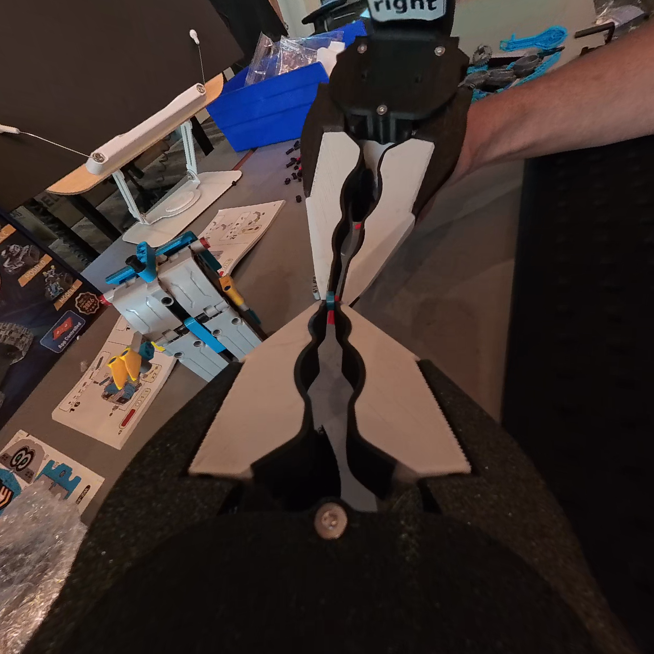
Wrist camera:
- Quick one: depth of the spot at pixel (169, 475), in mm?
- 63 millimeters.
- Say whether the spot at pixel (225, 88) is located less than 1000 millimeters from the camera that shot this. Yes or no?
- Yes.
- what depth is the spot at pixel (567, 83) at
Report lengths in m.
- 0.219 meters.
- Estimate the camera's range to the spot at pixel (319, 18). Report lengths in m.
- 1.471 meters.
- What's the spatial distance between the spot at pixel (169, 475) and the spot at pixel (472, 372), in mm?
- 188 millimeters.
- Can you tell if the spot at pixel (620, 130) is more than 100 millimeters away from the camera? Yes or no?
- Yes.
